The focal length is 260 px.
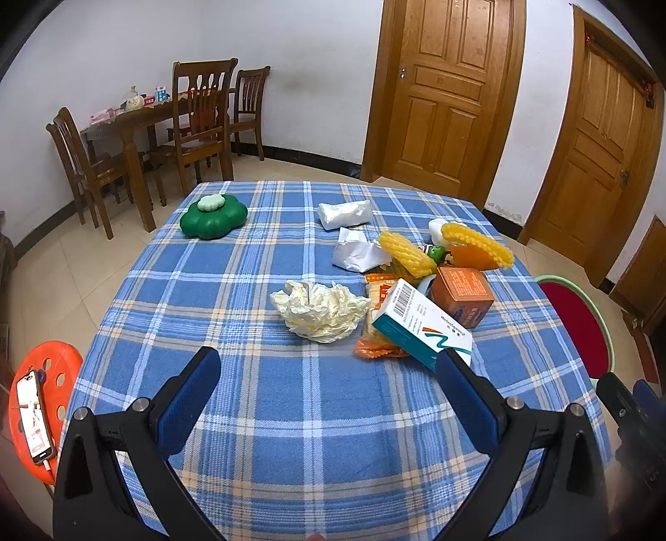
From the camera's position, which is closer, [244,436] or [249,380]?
[244,436]

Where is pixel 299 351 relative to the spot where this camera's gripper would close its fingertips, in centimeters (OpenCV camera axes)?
(-2.5, 2.7, 7.4)

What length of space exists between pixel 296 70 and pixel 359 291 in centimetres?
214.8

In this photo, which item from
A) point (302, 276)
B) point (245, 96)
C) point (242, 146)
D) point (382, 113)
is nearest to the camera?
point (302, 276)

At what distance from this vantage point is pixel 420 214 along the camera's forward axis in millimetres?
401

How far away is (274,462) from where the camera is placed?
0.135 metres

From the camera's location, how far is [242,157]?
2233 mm

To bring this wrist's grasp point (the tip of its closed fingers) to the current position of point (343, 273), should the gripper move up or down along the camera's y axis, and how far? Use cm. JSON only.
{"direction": "up", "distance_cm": 3.7}

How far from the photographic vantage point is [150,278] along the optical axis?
245 millimetres

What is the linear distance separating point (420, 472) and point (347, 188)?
437 millimetres

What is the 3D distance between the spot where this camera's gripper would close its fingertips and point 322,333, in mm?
74

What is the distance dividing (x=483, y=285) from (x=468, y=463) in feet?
0.528

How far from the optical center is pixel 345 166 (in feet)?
6.394

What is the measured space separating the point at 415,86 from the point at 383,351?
2.040m

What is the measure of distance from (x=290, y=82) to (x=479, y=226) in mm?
2058

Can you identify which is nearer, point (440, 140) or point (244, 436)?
point (244, 436)

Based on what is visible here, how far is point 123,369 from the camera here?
6.40 inches

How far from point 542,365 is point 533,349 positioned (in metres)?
0.023

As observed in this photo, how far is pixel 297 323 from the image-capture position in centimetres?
19.5

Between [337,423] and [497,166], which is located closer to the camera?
[337,423]

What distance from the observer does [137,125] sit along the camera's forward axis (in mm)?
848

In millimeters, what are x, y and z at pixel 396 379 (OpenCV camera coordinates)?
(53, 84, 189)

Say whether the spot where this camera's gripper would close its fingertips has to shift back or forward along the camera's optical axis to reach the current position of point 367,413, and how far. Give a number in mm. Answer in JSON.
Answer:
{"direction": "forward", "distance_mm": 37}

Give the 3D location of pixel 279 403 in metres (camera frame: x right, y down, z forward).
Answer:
(-0.037, 0.094, 0.169)

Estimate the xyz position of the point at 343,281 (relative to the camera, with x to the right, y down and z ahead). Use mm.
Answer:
(14, 6, 270)

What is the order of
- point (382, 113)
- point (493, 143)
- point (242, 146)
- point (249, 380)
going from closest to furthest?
point (249, 380)
point (493, 143)
point (382, 113)
point (242, 146)

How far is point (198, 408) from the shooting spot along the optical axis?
0.257ft
